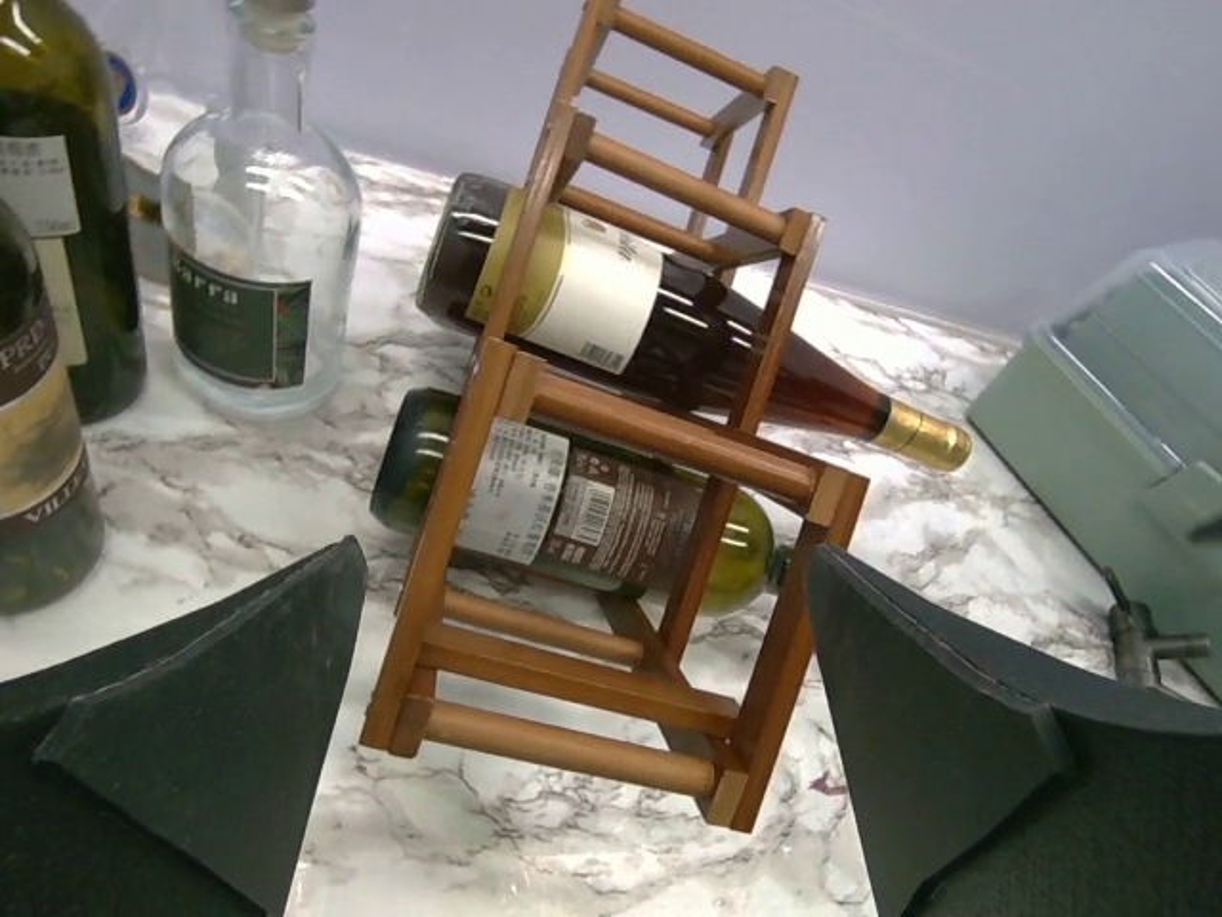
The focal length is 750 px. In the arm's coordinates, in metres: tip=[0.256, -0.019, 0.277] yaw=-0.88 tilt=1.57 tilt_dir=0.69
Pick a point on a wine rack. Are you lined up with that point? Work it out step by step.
Wine rack: at (722, 740)
Where the gripper would land if it went straight down: (467, 743)
Gap right in the image: about 0.090 m
Gap up in the image: about 0.014 m
Image right, in the arm's axes = (cos(yaw), sin(yaw)) = (cos(-0.88), sin(-0.88)) = (0.637, -0.771)
Image up, in the arm's axes = (-sin(yaw), cos(yaw)) = (0.771, 0.637)
Move = gap right * image right + gap up * image up = 0.090 * (0.637, -0.771) + 0.014 * (0.771, 0.637) = (0.068, -0.060) m
Target = tip + move = (0.256, -0.019) + (0.068, -0.060) = (0.324, -0.079) m
Length of the move = sqrt(0.068^2 + (-0.060)^2) = 0.091 m
Lined up (within 0.02 m)? 0.091 >= 0.02, so no
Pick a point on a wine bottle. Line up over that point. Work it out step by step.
Wine bottle: at (62, 170)
Where the gripper would land if it went straight down: (467, 743)
Gap right in the image: about -0.190 m
Gap up in the image: about 0.194 m
Image right, in the arm's axes = (cos(yaw), sin(yaw)) = (cos(-0.88), sin(-0.88)) = (0.637, -0.771)
Image up, in the arm's axes = (-sin(yaw), cos(yaw)) = (0.771, 0.637)
Move = gap right * image right + gap up * image up = -0.190 * (0.637, -0.771) + 0.194 * (0.771, 0.637) = (0.029, 0.270) m
Target = tip + move = (0.256, -0.019) + (0.029, 0.270) = (0.285, 0.251) m
Length of the move = sqrt(0.029^2 + 0.270^2) = 0.272 m
Already lined up (within 0.02 m)? 0.272 >= 0.02, so no
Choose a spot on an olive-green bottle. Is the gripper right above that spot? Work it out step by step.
Olive-green bottle: at (52, 530)
Where the gripper would land if it went straight down: (467, 743)
Gap right in the image: about -0.167 m
Gap up in the image: about 0.095 m
Image right, in the arm's axes = (cos(yaw), sin(yaw)) = (cos(-0.88), sin(-0.88)) = (0.637, -0.771)
Image up, in the arm's axes = (-sin(yaw), cos(yaw)) = (0.771, 0.637)
Move = gap right * image right + gap up * image up = -0.167 * (0.637, -0.771) + 0.095 * (0.771, 0.637) = (-0.033, 0.189) m
Target = tip + move = (0.256, -0.019) + (-0.033, 0.189) = (0.223, 0.170) m
Length of the move = sqrt((-0.033)^2 + 0.189^2) = 0.192 m
Lined up (within 0.02 m)? 0.192 >= 0.02, so no
